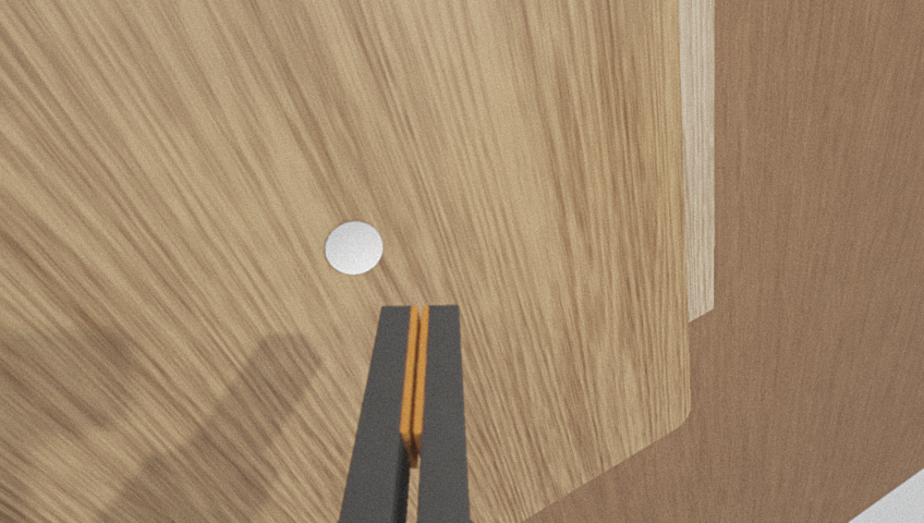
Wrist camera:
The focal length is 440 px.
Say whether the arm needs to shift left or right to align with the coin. Left
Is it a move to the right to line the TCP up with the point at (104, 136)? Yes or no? No
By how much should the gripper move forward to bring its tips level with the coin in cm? 7.0 cm
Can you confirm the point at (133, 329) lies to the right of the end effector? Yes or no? No
